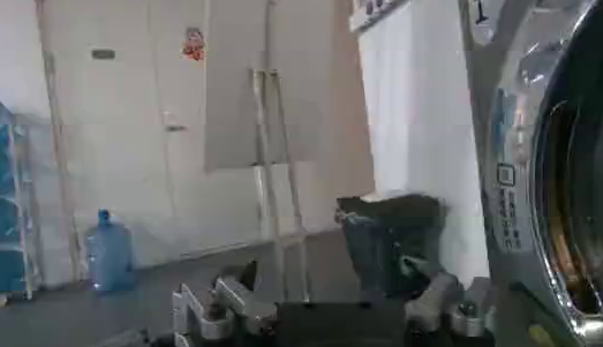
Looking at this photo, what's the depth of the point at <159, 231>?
323 cm
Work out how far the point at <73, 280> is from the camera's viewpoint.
296 cm
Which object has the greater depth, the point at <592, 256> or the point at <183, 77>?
the point at <183, 77>
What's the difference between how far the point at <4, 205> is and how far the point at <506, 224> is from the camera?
229 cm
